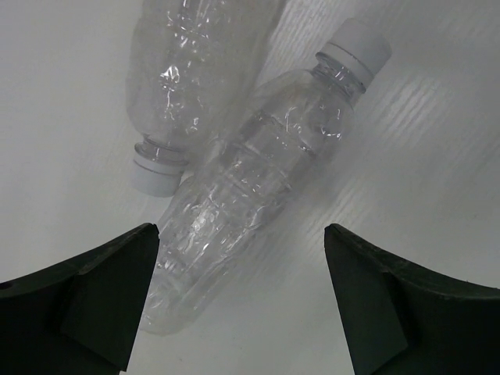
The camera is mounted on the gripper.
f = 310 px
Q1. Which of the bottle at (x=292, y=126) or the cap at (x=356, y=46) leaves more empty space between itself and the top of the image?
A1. the bottle

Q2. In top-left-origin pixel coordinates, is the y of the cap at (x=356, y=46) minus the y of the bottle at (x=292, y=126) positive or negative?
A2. negative

